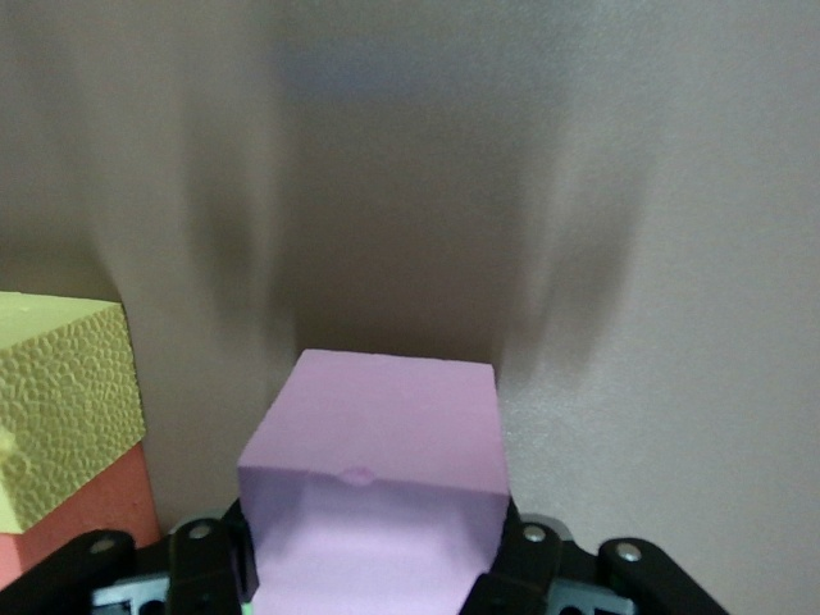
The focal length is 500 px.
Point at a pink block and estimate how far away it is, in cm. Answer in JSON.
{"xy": [374, 487], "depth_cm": 11.0}
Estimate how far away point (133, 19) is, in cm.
15.6
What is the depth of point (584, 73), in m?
0.14
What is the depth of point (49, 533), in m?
0.17
